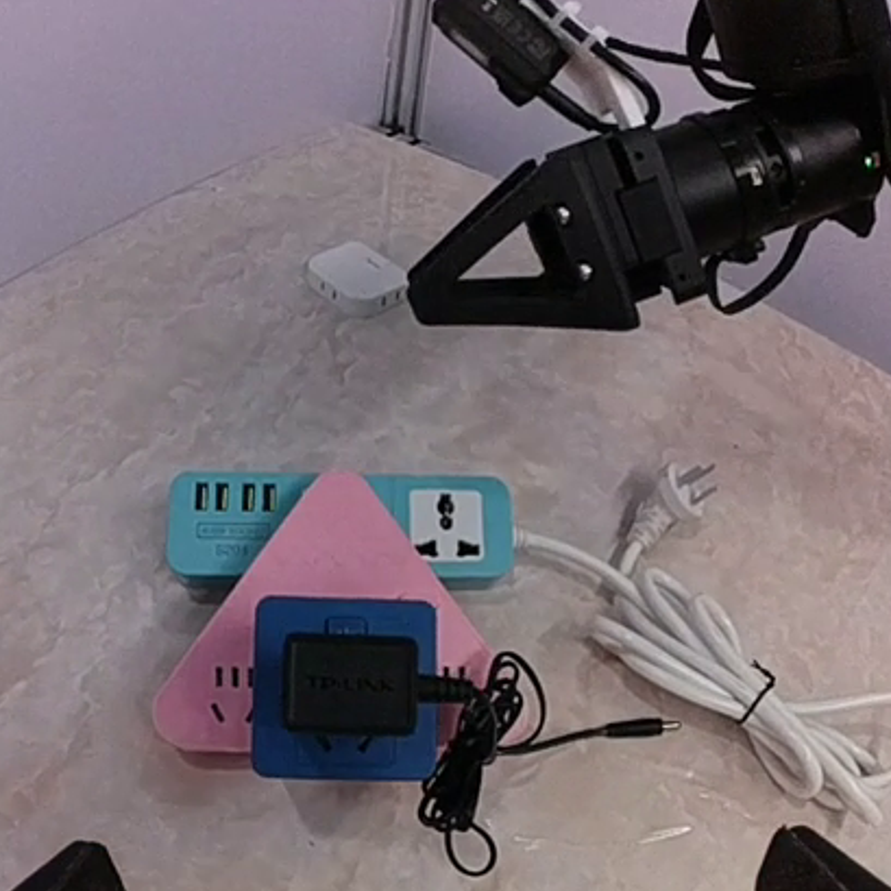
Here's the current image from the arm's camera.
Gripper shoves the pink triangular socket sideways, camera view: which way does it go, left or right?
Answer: left
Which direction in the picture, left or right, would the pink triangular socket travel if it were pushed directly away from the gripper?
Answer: left
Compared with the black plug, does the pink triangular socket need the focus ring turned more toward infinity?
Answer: yes
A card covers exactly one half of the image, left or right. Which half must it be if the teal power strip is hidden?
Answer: left
